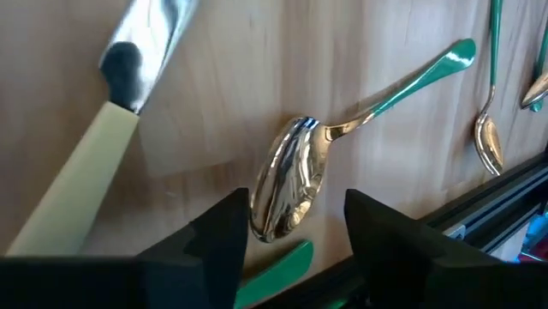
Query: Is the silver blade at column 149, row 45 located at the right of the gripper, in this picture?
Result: no
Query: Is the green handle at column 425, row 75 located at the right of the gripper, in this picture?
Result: yes
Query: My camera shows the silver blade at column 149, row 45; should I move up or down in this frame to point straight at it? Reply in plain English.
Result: In image space, the end effector points at the silver blade at column 149, row 45 after moving up.
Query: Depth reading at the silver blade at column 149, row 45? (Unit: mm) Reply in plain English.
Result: The silver blade at column 149, row 45 is at a depth of 84 millimeters.
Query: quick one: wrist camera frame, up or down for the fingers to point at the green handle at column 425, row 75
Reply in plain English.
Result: To line up on the green handle at column 425, row 75, the camera view shows the gripper should go up.
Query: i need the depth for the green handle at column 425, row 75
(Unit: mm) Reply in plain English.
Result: The green handle at column 425, row 75 lies at roughly 170 millimeters from the camera.
